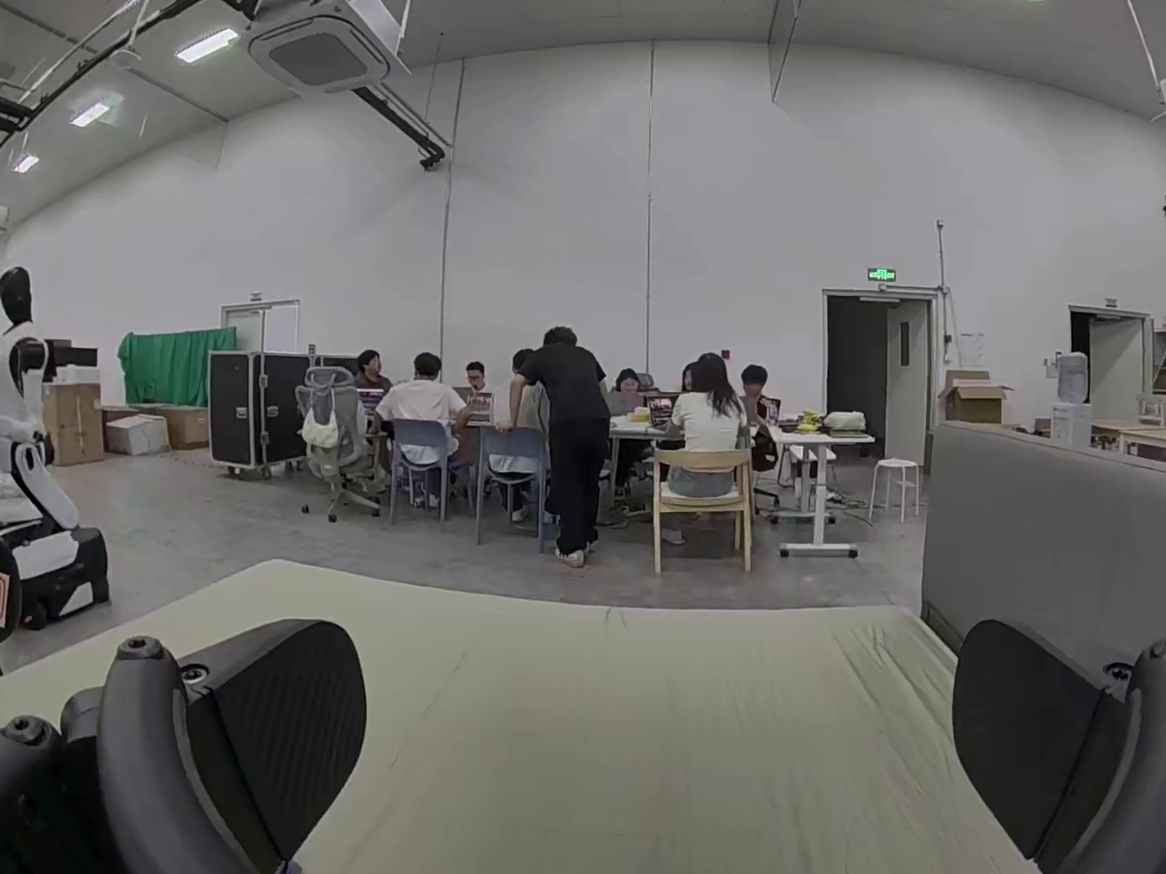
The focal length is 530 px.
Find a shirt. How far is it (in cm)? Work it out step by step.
Pixel: (574, 380)
Opposite edges: (562, 343), (566, 421)
Size in pixels = √((566 − 562)² + (421 − 343)²) = 78 px
Physical size ≈ 46.8 cm
Depth = focal length × physical size ÷ size in pixels = 530 × 46.8 ÷ 78 = 318.0 cm
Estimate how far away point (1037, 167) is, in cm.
577.5
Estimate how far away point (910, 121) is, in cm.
588.0
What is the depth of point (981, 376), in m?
5.748
